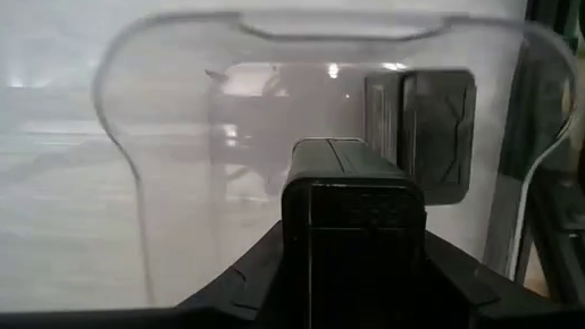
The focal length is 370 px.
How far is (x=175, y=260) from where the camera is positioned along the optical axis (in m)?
0.26

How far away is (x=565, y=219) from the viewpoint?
183mm

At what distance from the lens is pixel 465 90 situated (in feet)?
0.46

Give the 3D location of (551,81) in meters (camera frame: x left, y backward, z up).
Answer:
(-0.150, -0.206, 0.048)

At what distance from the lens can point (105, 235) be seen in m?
0.26

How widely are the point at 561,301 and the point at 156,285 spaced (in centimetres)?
24.6

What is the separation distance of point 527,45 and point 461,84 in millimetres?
116

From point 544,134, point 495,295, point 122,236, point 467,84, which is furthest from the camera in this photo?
point 122,236

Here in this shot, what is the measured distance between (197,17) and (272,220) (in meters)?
0.13

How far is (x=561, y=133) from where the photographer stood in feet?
0.67

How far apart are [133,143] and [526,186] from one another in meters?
0.24

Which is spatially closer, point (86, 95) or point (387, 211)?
point (387, 211)

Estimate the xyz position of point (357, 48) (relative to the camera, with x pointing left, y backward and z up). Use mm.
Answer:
(-39, -222, 70)

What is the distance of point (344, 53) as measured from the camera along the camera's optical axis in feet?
0.73

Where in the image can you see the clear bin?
(170, 136)

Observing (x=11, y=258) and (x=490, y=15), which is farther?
(x=11, y=258)

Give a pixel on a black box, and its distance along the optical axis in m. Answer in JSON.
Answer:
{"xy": [345, 169], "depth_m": 0.082}

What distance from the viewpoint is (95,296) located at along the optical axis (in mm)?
266

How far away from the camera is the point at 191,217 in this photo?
25.0 centimetres
